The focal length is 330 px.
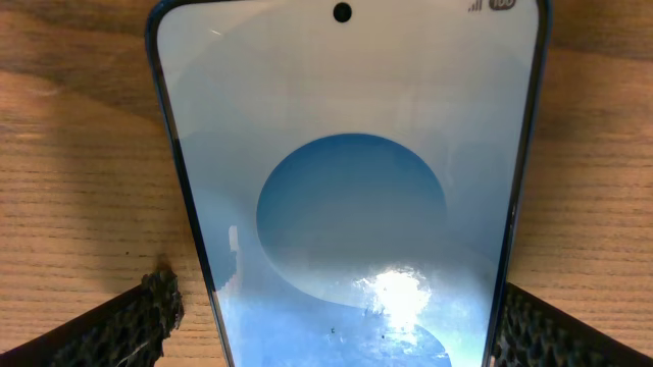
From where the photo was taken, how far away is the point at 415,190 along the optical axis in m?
0.073

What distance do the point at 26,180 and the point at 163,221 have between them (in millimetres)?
35

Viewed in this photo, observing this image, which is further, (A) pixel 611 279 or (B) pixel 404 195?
(A) pixel 611 279

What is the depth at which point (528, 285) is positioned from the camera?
0.311 ft

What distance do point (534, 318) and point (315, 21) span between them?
0.081 meters

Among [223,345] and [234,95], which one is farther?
[223,345]

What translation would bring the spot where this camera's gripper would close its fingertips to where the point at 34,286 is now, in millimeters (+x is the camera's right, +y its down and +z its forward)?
(-86, -3, 2)

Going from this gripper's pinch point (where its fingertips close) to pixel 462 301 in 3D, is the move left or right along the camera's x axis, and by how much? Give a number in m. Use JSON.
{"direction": "right", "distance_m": 0.035}

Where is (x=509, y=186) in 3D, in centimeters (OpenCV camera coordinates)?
(4.0, 0.0, 7.3)

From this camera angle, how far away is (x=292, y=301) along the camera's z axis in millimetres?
86

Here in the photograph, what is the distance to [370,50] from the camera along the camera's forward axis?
0.063 m

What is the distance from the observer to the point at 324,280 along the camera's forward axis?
83 millimetres

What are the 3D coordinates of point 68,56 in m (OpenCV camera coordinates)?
(-0.058, -0.028, 0.073)

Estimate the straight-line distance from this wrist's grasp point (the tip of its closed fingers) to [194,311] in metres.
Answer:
0.040

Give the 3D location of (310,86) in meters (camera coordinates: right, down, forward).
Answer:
(-0.004, -0.019, 0.065)

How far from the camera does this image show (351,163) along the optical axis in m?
0.071

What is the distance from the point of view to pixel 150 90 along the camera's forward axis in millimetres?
75

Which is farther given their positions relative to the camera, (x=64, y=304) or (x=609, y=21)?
(x=64, y=304)

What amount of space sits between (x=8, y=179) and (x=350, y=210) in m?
0.088

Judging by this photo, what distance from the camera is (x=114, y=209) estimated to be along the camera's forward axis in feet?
0.285

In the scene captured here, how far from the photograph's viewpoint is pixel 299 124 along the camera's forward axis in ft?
0.223

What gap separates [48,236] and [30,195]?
0.040ft

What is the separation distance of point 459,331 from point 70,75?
0.376 ft

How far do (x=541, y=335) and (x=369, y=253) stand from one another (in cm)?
4.2
